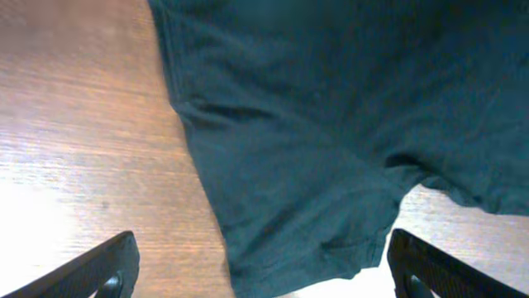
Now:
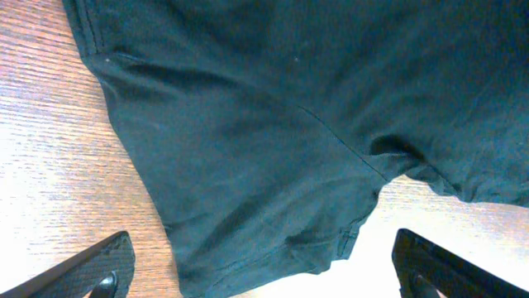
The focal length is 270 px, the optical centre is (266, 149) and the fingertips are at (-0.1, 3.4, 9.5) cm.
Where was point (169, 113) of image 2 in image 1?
[227, 139]
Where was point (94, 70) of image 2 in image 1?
[178, 111]
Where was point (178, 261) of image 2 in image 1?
[229, 260]
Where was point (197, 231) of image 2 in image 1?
[245, 233]
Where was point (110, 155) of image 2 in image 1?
[183, 171]
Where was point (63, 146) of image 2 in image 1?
[152, 165]
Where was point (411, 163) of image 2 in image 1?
[424, 175]
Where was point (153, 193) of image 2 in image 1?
[211, 200]
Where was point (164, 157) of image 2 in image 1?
[221, 172]
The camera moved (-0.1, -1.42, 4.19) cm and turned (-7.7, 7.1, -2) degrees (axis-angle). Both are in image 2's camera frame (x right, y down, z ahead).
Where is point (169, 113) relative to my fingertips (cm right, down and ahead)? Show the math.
In image 1: (227, 139)
Lens distortion: small
Corrected for the turn = (227, 139) rotated by (7.7, -7.1, 2) degrees = (192, 99)
Disparity in x = 192 - 169 = 23 px
Pixels from centre = 192 - 266 = -74 px
Depth = (focal length * move right - pixels from centre * move ahead) / disparity = (270 * (-0.1) - (-74) * 4.19) / 23 = (-27 - (-310.06)) / 23 = 283.06 / 23 = 12.3 cm
Right of the camera = (x - centre x) * depth / focal length = (169 - 266) * 12.3 / 270 = -4.4 cm
Down from the camera = (y - centre y) * depth / focal length = (113 - 149) * 12.3 / 270 = -1.6 cm
Offset = (right, down, depth) - fingertips = (-4.4, -1.6, 12.3) - (-0.1, 3.4, 9.5) = (-4.3, -5.0, 2.8) cm
Is that point where the fingertips would close? no
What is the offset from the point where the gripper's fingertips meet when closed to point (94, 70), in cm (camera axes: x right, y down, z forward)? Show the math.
In image 1: (178, 111)
Lens distortion: small
Corrected for the turn = (178, 111) rotated by (7.7, -7.1, 2) degrees = (138, 66)
Disparity in x = 138 - 94 = 44 px
Pixels from centre = 138 - 266 = -128 px
Depth = (focal length * move right - pixels from centre * move ahead) / disparity = (270 * (-0.1) - (-128) * 4.19) / 44 = (-27 - (-536.32)) / 44 = 509.32 / 44 = 11.6 cm
Right of the camera = (x - centre x) * depth / focal length = (94 - 266) * 11.6 / 270 = -7.4 cm
Down from the camera = (y - centre y) * depth / focal length = (70 - 149) * 11.6 / 270 = -3.4 cm
Offset = (right, down, depth) - fingertips = (-7.4, -3.4, 11.6) - (-0.1, 3.4, 9.5) = (-7.3, -6.8, 2.1) cm
Is that point where the fingertips would close? no
